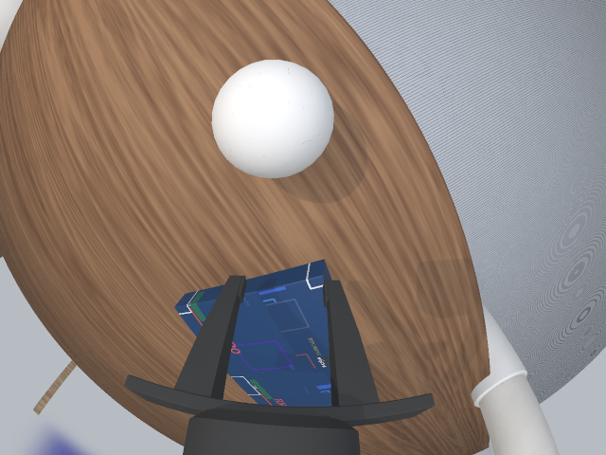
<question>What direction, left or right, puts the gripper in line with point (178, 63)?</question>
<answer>Confirmed: left.</answer>
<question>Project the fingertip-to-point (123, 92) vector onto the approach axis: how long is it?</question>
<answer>About 0.072 meters, forward only.</answer>
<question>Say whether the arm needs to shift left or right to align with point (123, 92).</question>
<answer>Going by the photo, left.</answer>
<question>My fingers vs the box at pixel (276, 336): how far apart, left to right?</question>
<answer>For the box: 0.010 meters to the left.</answer>
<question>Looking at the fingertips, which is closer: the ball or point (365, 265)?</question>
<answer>Point (365, 265) sits closer.</answer>
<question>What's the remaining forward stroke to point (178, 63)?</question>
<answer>Roughly 0.069 meters ahead of the tips.</answer>
